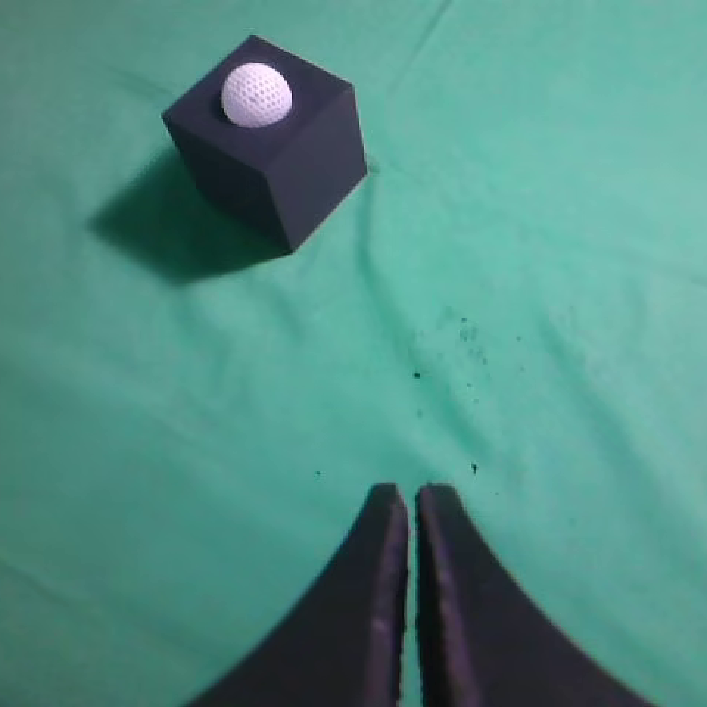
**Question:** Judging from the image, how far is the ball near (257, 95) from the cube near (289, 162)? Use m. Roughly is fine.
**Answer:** I get 0.04 metres.

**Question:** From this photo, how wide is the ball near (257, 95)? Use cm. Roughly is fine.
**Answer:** 4 centimetres, roughly.

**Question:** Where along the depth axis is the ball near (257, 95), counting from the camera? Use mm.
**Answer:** Estimated at 412 millimetres.

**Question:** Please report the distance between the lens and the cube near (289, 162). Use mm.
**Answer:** Depth: 417 millimetres.

